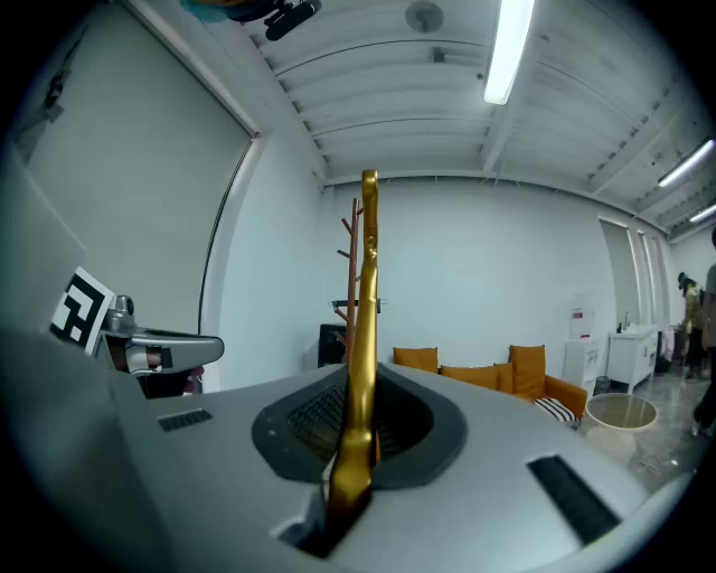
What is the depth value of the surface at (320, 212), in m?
2.01

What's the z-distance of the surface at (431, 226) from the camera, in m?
1.67

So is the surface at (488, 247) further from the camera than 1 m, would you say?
Yes.

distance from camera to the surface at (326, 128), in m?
1.38

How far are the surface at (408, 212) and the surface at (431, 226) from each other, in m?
0.30

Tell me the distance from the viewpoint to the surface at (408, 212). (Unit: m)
1.76

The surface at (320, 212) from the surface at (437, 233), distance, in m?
1.42

